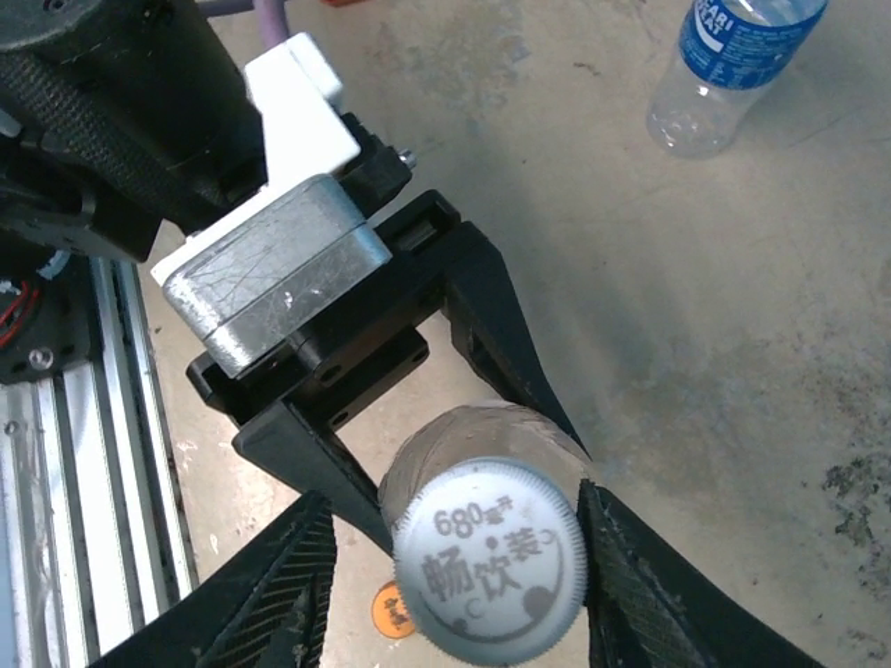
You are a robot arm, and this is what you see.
What translation vector, in millimeters, points from the camera to the short bottle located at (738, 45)? Axes: x right, y down, z forward.

(158, -154, 290)

